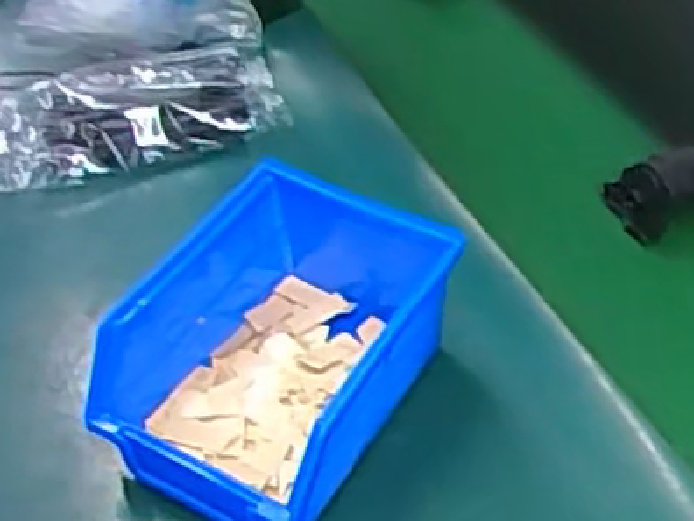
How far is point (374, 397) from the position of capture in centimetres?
45.0

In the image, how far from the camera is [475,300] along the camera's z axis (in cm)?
52.4

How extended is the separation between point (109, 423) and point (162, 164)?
20.5 cm

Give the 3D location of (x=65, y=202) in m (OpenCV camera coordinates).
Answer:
(-0.158, -0.033, 0.623)

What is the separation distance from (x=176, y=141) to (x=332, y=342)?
17.6 centimetres

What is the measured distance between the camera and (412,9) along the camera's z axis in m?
0.742

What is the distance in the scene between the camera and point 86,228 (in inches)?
24.97

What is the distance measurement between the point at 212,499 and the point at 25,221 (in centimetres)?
24.7

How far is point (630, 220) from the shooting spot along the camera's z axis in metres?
0.574

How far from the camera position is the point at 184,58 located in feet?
2.184

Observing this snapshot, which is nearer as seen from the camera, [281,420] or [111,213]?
[281,420]

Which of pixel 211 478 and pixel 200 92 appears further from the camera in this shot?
pixel 200 92

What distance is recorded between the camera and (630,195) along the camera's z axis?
568mm

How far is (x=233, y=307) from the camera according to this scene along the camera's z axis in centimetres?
53.1

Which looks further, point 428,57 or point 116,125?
point 428,57

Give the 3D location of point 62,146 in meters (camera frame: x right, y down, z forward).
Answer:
(-0.157, -0.063, 0.612)

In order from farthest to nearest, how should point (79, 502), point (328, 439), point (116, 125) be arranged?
point (116, 125) → point (79, 502) → point (328, 439)

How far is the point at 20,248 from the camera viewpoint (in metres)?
0.633

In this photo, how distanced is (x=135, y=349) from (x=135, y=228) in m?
0.160

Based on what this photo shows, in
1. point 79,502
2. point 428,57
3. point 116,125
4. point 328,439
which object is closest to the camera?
point 328,439

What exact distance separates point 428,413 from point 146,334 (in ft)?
0.435

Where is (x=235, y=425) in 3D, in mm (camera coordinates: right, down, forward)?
(-48, 71, 483)

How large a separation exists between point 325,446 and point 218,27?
0.330 metres
